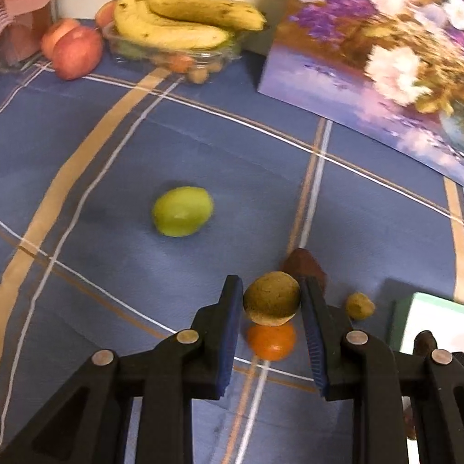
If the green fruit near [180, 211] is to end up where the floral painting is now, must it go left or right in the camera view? right
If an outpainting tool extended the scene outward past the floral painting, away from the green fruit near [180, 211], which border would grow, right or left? right
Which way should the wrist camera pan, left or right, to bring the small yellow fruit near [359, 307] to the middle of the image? right
